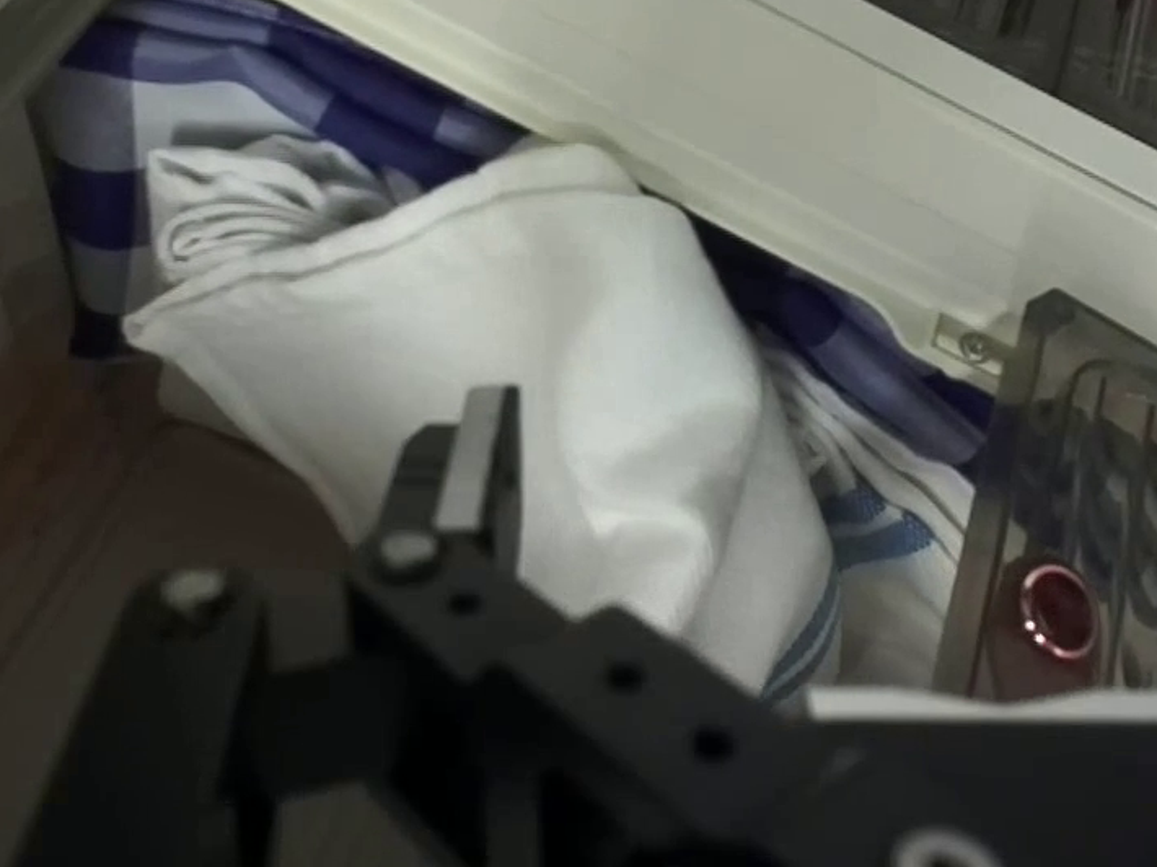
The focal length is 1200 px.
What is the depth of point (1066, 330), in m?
0.240
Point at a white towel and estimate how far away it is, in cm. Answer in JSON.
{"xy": [532, 281], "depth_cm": 24.2}
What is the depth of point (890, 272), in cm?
24.7
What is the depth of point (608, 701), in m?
0.088
